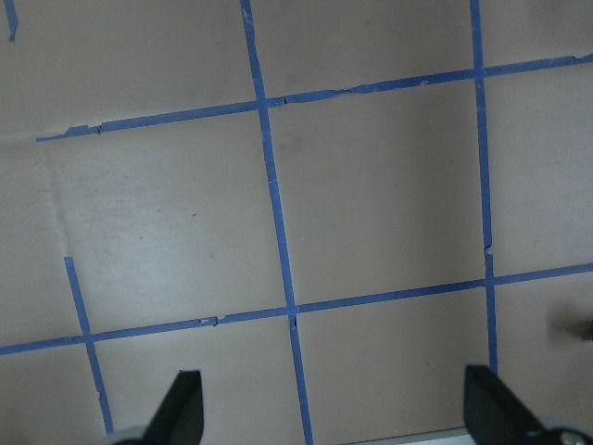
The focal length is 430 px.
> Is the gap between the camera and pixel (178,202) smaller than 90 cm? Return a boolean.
True
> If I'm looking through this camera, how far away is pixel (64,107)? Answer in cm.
46.8 cm
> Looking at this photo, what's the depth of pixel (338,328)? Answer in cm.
52.6 cm
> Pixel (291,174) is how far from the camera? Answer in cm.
48.8 cm
